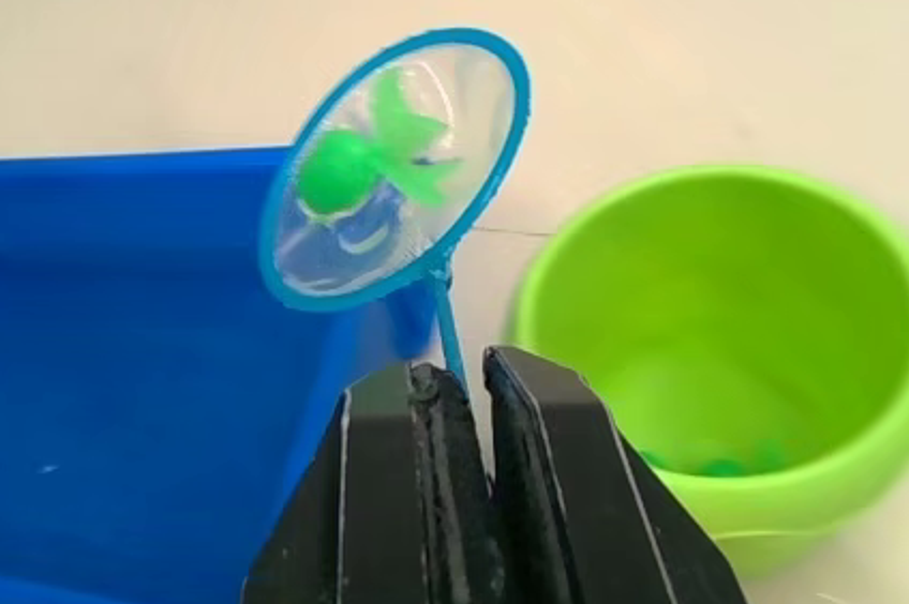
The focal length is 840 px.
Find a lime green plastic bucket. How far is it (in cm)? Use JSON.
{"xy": [755, 324], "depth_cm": 27.5}
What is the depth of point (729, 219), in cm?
25.7
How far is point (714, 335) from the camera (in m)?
0.28
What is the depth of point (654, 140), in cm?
37.9
